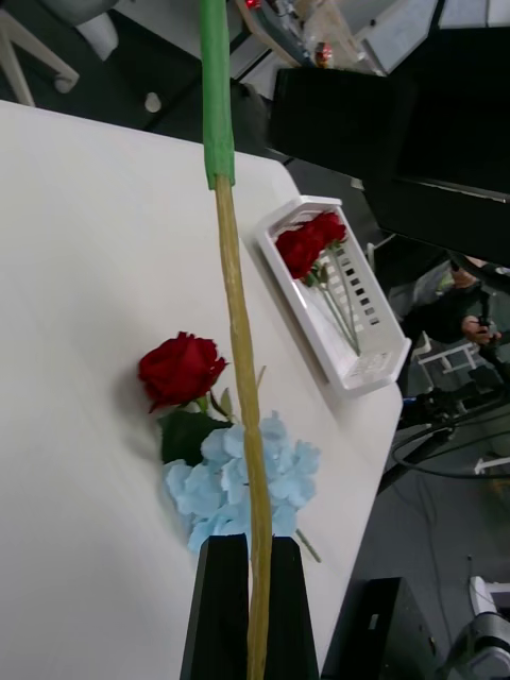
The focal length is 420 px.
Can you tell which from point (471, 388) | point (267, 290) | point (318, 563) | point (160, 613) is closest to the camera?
point (160, 613)

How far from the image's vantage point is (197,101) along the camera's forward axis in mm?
2563

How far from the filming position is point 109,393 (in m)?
0.392

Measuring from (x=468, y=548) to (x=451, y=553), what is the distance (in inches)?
19.20

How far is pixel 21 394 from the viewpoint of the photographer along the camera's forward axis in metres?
0.327

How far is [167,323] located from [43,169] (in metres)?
0.208

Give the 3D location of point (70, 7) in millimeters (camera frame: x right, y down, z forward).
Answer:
(-473, -865, 1072)

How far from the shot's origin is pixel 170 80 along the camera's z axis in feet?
7.804

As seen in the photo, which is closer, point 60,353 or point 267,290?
point 60,353

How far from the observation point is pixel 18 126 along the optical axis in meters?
0.427

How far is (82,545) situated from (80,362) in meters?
0.153

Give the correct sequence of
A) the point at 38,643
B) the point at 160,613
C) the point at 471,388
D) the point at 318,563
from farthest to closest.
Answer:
the point at 471,388
the point at 318,563
the point at 160,613
the point at 38,643

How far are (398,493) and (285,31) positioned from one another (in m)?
2.738

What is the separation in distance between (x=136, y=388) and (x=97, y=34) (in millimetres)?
2054

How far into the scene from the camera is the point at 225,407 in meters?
0.486

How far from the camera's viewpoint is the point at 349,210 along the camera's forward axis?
15.292ft

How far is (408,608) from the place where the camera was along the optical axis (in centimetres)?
188.0

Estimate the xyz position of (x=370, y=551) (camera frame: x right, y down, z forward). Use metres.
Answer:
(0.618, 1.115, 2.175)

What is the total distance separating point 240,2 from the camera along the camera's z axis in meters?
1.552

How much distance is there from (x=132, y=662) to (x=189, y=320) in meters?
0.346

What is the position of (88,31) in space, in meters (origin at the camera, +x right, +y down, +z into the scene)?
(-0.715, -1.351, 1.798)

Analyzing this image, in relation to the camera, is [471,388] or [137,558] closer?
[137,558]

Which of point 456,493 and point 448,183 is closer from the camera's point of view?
point 448,183
